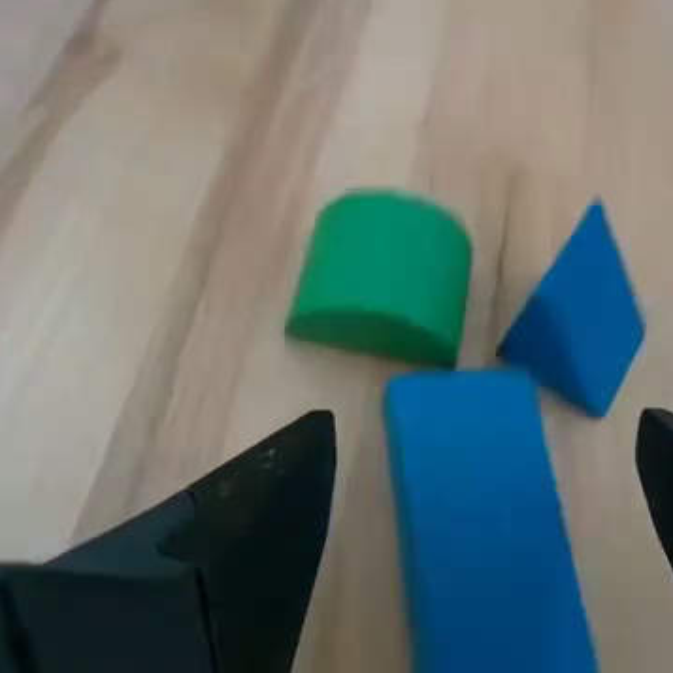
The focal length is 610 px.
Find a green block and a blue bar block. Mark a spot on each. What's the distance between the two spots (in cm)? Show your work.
Green block: at (385, 279), depth: about 12.2 cm
Blue bar block: at (498, 617), depth: about 10.2 cm
Offset in the image plane: about 6.2 cm
Depth offset = 12.2 - 10.2 = 2.0 cm
Distance = sqrt(offset in the image plane^2 + depth offset^2) = sqrt(6.2^2 + 2.0^2) = 6.5 cm
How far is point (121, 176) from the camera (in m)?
0.143
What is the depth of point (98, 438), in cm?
11.6
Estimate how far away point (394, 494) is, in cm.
11.2
